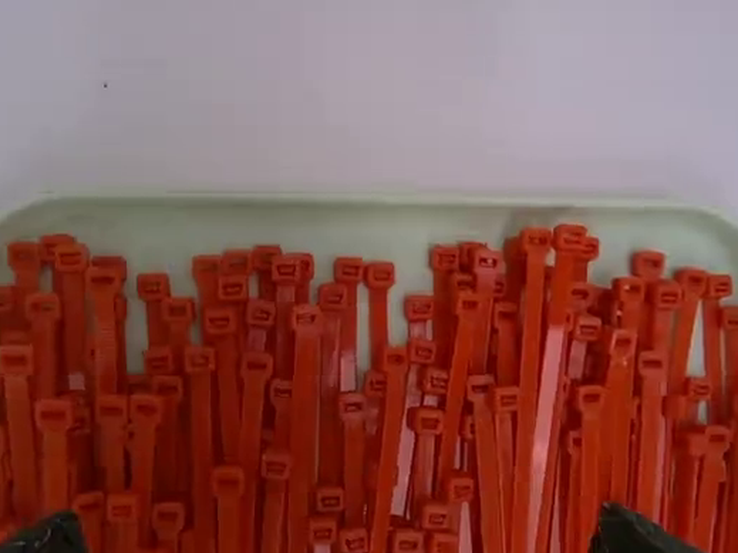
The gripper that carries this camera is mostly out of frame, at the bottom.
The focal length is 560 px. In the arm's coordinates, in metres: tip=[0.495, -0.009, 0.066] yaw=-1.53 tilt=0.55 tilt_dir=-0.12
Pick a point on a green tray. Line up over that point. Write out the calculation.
Green tray: at (340, 218)
Going straight down, the gripper lands at: (315, 466)
Error right in the picture ≈ 0.008 m
Error up in the picture ≈ 0.080 m
Picture right, in the arm's axes = (cos(yaw), sin(yaw)) = (cos(-1.53), sin(-1.53)) = (0.041, -0.999)
Picture up, in the arm's axes = (-sin(yaw), cos(yaw)) = (0.999, 0.041)
Move = error right × picture right + error up × picture up = 0.008 × (0.041, -0.999) + 0.080 × (0.999, 0.041) = (0.080, -0.005) m
Target = tip + move = (0.495, -0.009) + (0.080, -0.005) = (0.575, -0.014) m
Distance to move = √(0.080² + (-0.005)²) = 0.080 m
Lined up to begin with (within 0.02 m)? 0.080 ≥ 0.02, so no
